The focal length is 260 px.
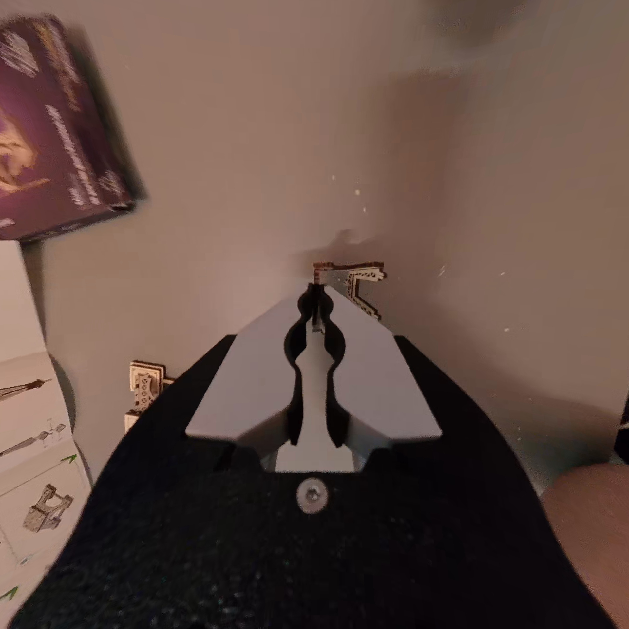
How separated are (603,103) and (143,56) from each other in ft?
0.848

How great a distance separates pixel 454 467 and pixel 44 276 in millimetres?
264

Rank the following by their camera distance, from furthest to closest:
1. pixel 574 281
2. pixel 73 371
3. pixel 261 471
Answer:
pixel 73 371 > pixel 574 281 > pixel 261 471

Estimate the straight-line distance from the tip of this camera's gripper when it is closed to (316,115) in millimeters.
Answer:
102

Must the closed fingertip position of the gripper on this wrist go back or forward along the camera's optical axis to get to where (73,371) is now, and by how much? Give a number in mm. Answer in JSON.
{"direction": "forward", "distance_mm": 57}

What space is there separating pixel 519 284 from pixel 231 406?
20.1 cm

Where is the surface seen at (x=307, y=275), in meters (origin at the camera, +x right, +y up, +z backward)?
(-0.005, 0.027, -0.183)

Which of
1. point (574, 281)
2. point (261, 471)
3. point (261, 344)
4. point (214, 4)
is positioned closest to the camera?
point (261, 471)

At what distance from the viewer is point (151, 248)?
18.0 cm

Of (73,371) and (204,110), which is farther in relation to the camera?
(73,371)

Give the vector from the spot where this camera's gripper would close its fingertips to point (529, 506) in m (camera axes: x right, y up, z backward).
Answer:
(0.042, -0.052, 0.101)

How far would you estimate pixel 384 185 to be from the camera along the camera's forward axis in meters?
0.164

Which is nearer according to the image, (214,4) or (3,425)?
(214,4)

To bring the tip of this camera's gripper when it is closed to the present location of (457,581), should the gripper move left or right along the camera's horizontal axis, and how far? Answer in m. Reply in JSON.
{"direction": "right", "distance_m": 0.022}

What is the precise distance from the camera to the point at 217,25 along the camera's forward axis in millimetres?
142

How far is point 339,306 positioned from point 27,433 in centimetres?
25.7

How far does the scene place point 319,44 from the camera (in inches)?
5.65

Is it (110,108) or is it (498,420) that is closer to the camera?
(110,108)

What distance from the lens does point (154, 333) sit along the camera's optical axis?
0.199 metres

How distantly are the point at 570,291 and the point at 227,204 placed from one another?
23.8cm

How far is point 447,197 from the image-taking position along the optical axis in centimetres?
16.5

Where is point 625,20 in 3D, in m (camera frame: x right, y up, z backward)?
(0.161, 0.152, -0.137)

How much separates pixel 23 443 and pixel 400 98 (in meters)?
0.348

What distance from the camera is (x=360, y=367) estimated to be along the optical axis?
83mm

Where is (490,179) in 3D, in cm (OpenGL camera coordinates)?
(10.8, 8.3, -16.2)

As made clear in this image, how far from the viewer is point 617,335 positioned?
189mm

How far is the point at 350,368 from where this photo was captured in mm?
83
